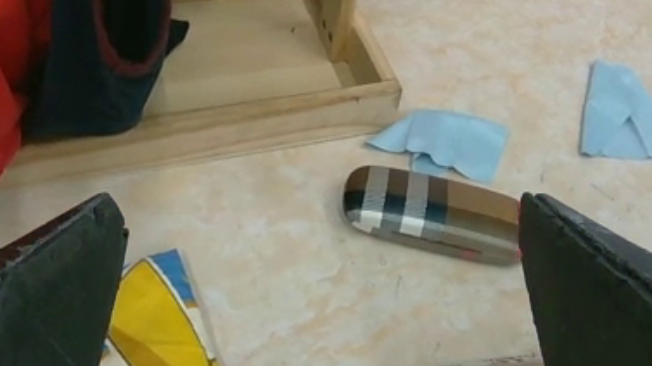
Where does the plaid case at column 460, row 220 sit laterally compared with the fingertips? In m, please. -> 0.109 metres to the right.
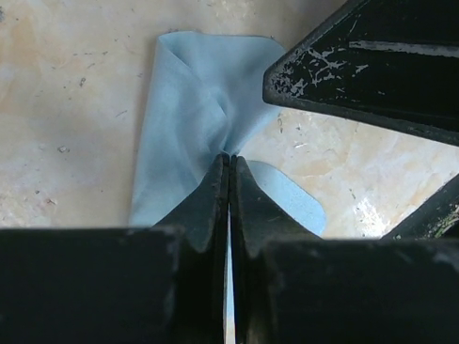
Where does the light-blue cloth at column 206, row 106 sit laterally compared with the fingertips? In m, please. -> 0.011 metres to the left.
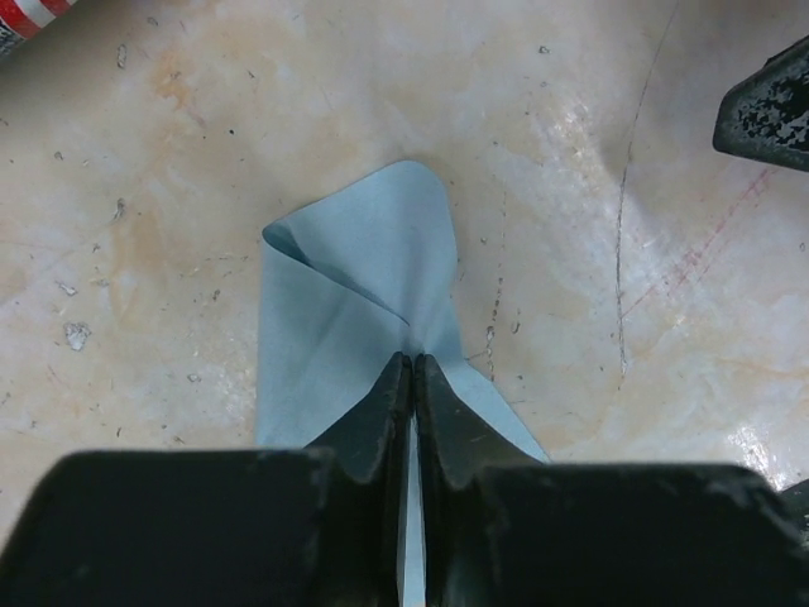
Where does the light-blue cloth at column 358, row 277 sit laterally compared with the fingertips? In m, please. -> 0.017 metres to the left.
